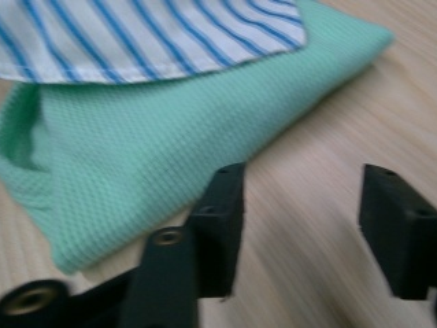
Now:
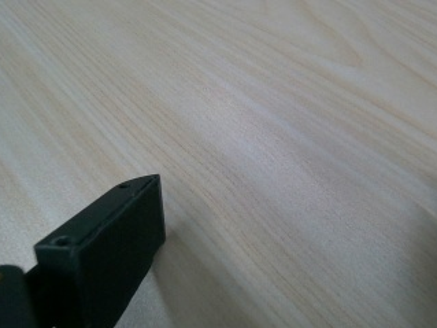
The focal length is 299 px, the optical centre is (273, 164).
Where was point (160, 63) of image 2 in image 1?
hidden
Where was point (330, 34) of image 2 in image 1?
[423, 100]
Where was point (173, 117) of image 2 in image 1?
[270, 173]
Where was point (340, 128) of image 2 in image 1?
hidden
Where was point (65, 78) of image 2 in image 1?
hidden
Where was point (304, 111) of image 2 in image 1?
hidden
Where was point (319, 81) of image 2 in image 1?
[410, 151]
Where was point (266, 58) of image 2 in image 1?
[358, 120]
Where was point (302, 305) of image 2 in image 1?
out of view
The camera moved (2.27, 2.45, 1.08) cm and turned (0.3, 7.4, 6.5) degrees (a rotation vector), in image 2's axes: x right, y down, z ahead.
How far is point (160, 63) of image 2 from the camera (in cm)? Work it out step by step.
Match in image 1: hidden, so can't triangulate
Estimated depth ~ 13.3 cm
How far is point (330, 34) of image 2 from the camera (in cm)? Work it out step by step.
Match in image 1: (423, 100)
Lens distortion: small
Without the rotation = (423, 100) rotated by (-0.3, -7.4, -6.5) degrees = (370, 91)
Shift in y = 91 - 34 = 57 px
Pixels from centre = 91 - 164 = -73 px
Depth = (focal length * move down - pixels from centre * move ahead) / shift = (299 * 2.45 - (-73) * 1.08) / 57 = (732.55 - (-78.84)) / 57 = 811.39 / 57 = 14.2 cm
